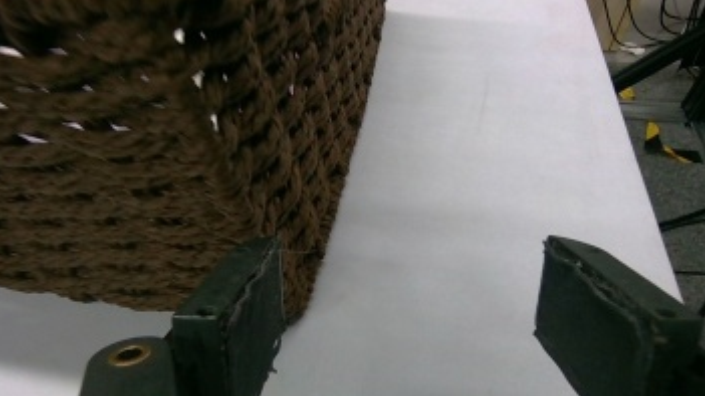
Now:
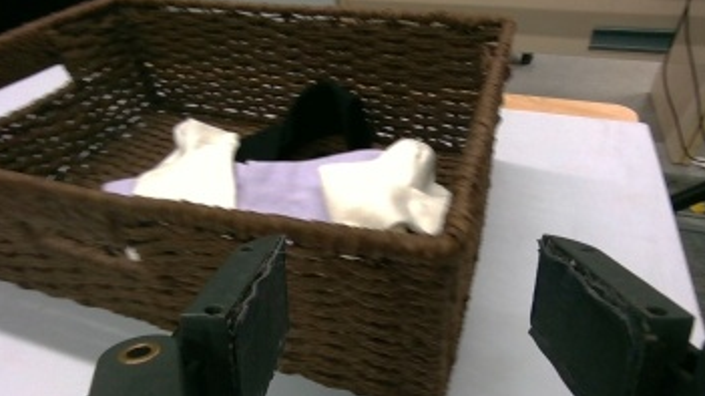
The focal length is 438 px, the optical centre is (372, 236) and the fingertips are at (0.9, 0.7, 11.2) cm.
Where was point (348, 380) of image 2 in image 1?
[162, 297]
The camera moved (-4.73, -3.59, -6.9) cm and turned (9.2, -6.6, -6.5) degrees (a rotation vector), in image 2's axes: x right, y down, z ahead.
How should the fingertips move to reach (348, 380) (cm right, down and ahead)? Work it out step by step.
In image 1: (162, 297)
Lens distortion: small
Corrected for the turn = (162, 297) rotated by (-9.2, 6.6, 6.5) degrees = (206, 345)
Parallax in x = 206 - 348 = -142 px
Pixels from centre = 206 - 372 = -166 px
Depth = (focal length * move right - pixels from centre * move ahead) / parallax = (438 * (-4.73) - (-166) * (-6.9)) / (-142) = (-2071.74 - 1145.4) / (-142) = -3217.14 / (-142) = 22.7 cm
Right of the camera = (x - centre x) * depth / focal length = (348 - 372) * 22.7 / 438 = -1.2 cm
Down from the camera = (y - centre y) * depth / focal length = (380 - 236) * 22.7 / 438 = 7.5 cm
From the fingertips = (right, down, depth) - fingertips = (-1.2, 7.5, 22.7) - (0.9, 0.7, 11.2) = (-2.1, 6.8, 11.5) cm
Would closing now pinch that exact spot? no
